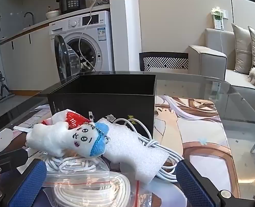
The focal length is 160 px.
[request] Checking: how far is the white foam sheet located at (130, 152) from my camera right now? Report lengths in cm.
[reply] Close to 15.8 cm.
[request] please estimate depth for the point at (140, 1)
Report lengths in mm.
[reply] Estimated at 1458 mm.
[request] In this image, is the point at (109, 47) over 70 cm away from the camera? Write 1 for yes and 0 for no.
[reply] 1
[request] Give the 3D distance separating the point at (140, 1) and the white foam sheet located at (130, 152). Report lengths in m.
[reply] Roughly 1.752 m in a straight line.
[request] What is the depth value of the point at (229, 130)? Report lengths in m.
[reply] 0.246 m or so.
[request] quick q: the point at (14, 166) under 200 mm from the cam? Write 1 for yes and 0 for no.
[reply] 1
